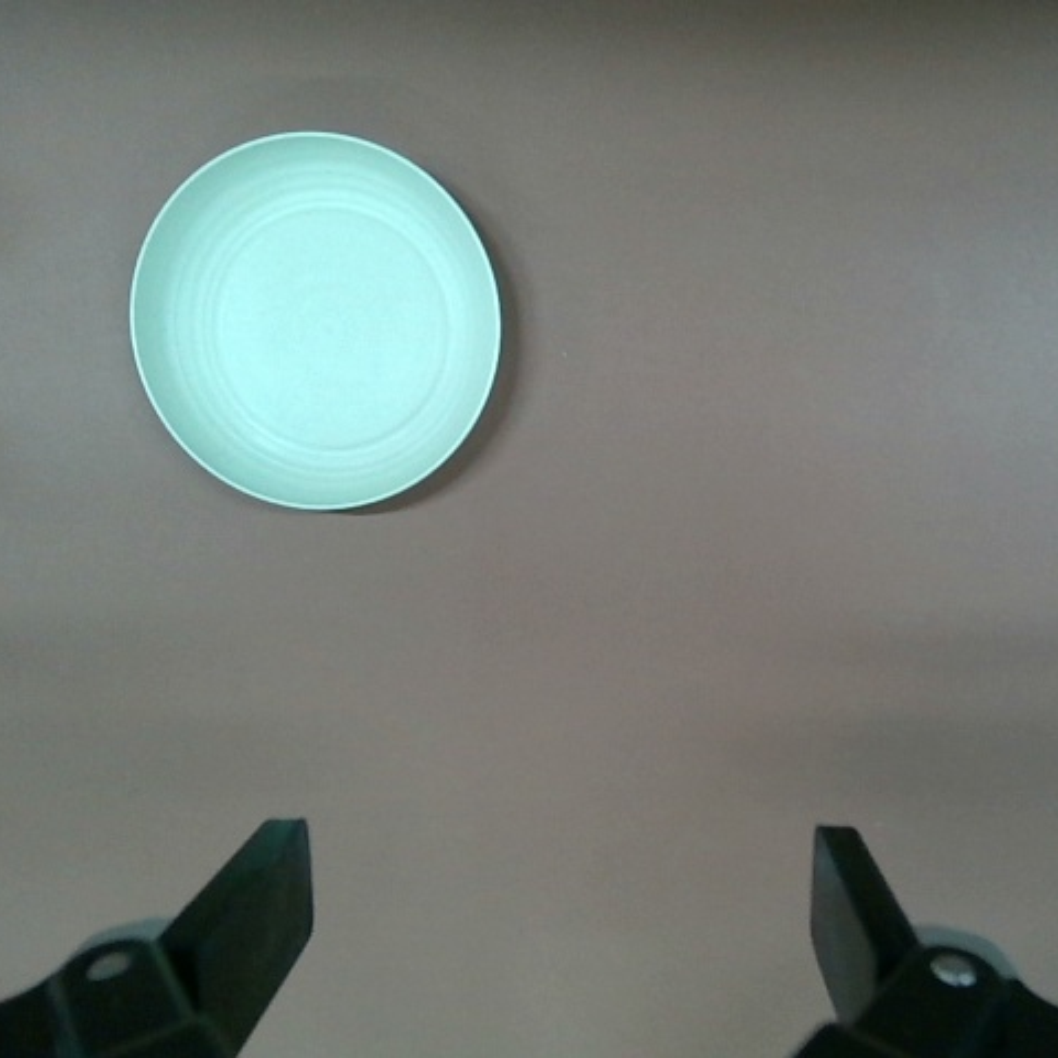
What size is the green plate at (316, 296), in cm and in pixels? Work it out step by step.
Physical span ≈ 22.9 cm
Edges: (315, 133), (315, 508)
Apparent span = 508 - 133 = 375 px
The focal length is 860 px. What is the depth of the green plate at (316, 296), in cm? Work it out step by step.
Depth = focal length × physical span / apparent span = 860 × 22.9 / 375 = 52.5 cm
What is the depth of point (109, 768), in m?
0.577
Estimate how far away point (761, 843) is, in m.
0.587
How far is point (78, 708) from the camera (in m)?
0.572
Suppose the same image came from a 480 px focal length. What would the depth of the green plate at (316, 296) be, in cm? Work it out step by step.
Depth = focal length × physical span / apparent span = 480 × 22.9 / 375 = 29.3 cm
